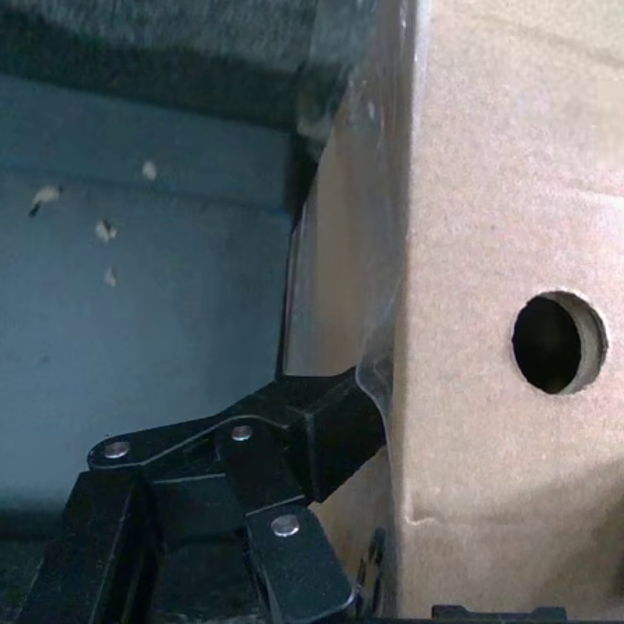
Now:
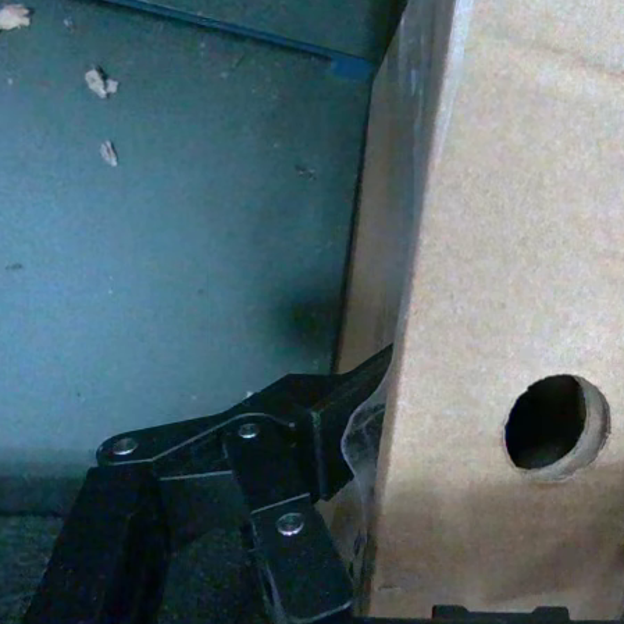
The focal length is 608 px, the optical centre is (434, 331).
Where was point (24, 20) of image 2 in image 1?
[56, 194]
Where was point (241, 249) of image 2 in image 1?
[203, 338]
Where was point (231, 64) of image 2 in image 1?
[195, 213]
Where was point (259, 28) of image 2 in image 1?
[213, 189]
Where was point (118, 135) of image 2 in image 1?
[117, 264]
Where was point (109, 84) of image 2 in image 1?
[111, 231]
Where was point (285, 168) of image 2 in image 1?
[234, 280]
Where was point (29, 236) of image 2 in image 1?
[54, 336]
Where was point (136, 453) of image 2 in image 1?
[129, 457]
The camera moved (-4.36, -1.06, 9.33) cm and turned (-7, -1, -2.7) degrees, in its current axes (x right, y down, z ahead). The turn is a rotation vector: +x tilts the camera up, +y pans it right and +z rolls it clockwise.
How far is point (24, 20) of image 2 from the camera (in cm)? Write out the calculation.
Same point in image 1: (56, 194)
Lens distortion: too large to triangulate
Depth: about 19.6 cm
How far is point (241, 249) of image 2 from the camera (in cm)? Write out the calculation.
Same point in image 1: (203, 338)
Lens distortion: small
With the camera's turn undone = (203, 338) rotated by (7, 1, 2.7) degrees = (215, 253)
Disparity in x = 215 - 241 = -26 px
Pixels from centre = 215 - 434 = -219 px
Depth = (focal length * move right - pixels from centre * move ahead) / disparity = (608 * (-4.36) - (-219) * 9.33) / (-26) = (-2650.88 - (-2043.27)) / (-26) = -607.61 / (-26) = 23.4 cm
